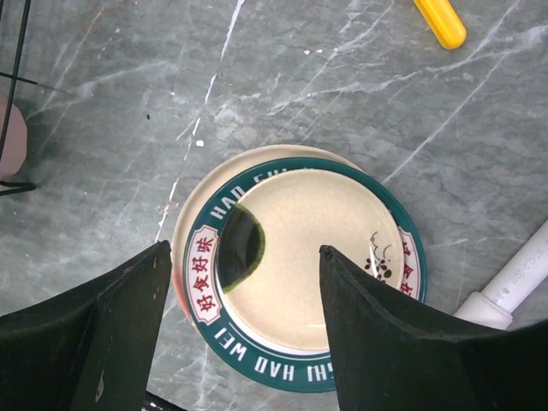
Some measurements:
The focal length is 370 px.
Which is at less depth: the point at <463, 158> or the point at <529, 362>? the point at <529, 362>
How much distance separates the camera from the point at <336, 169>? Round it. 29 cm
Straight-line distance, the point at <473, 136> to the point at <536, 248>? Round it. 10 cm
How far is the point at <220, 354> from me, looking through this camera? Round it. 32 cm
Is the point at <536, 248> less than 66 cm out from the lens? yes
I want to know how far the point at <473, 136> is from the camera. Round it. 31 cm
